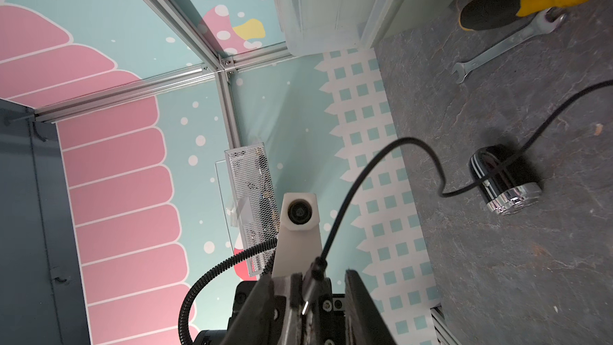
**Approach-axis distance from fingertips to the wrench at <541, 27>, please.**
The approach-axis offset between the TCP and the wrench at <541, 27> is 163 mm.

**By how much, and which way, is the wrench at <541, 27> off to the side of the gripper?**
Laterally, the wrench at <541, 27> lies away from the gripper tips by 198 mm to the right.

